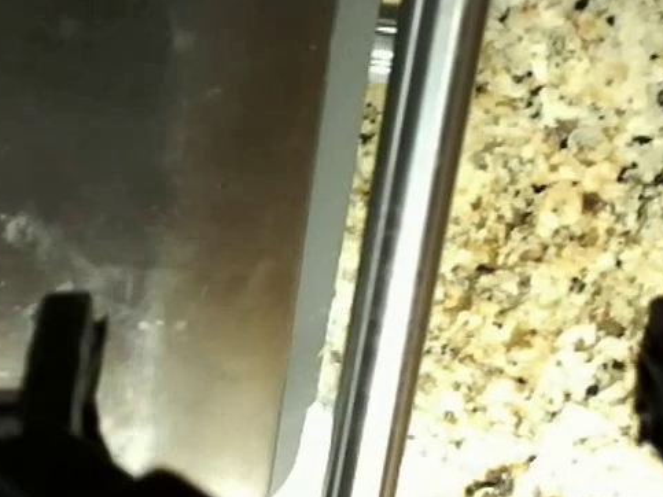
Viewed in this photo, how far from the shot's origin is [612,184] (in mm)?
485

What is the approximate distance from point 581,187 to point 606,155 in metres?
0.02

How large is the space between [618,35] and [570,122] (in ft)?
0.14

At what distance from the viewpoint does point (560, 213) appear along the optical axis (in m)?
0.48

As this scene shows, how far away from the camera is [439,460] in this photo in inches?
20.29

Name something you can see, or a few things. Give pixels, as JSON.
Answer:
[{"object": "bar", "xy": [424, 98]}]

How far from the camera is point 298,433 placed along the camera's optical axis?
393 mm

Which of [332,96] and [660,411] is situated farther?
[332,96]

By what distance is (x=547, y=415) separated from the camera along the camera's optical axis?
1.707 feet

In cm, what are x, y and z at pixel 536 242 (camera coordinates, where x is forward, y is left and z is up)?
(48.7, -9.3, 0.3)

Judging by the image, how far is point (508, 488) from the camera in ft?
1.74

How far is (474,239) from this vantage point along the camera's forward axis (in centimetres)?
47.9

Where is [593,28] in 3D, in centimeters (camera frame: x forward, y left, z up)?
(45.8, -11.1, 9.5)

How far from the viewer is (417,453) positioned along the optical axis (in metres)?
0.51

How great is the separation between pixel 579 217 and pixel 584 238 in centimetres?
1.1

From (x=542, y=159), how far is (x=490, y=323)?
81mm
